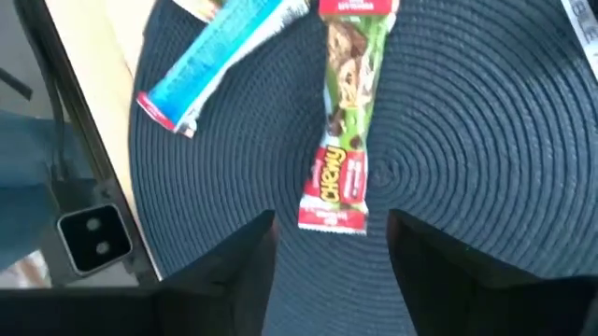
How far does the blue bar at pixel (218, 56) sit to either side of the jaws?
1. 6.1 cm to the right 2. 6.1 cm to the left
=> 2. 6.1 cm to the left
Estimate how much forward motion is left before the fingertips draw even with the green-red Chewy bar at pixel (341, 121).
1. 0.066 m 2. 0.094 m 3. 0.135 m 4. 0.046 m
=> 1. 0.066 m
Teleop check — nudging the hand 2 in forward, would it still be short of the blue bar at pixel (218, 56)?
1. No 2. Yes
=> 2. Yes
